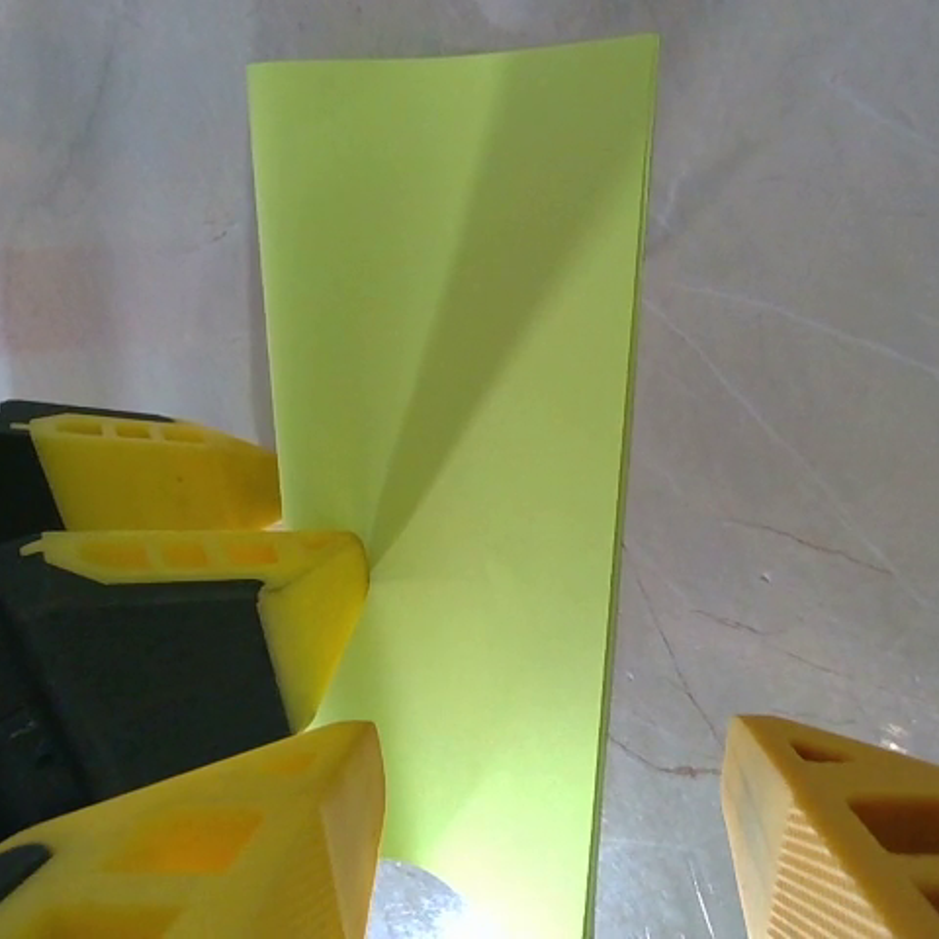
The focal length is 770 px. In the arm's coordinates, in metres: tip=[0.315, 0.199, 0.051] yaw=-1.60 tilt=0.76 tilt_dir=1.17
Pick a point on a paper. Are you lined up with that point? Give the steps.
Paper: at (450, 204)
Going straight down, the gripper lands at: (720, 650)
Error right in the image ≈ -0.056 m
Error up in the image ≈ 0.072 m
Image right, in the arm's axes = (cos(yaw), sin(yaw)) = (cos(-1.60), sin(-1.60)) = (-0.029, -1.000)
Image up, in the arm's axes = (-sin(yaw), cos(yaw)) = (1.000, -0.029)
Move = error right × image right + error up × image up = -0.056 × (-0.029, -1.000) + 0.072 × (1.000, -0.029) = (0.074, 0.054) m
Goal = tip + move = (0.315, 0.199) + (0.074, 0.054) = (0.389, 0.253) m
Length of the move = √(0.074² + 0.054²) = 0.092 m
Lined up (within 0.02 m)? 0.092 ≥ 0.02, so no
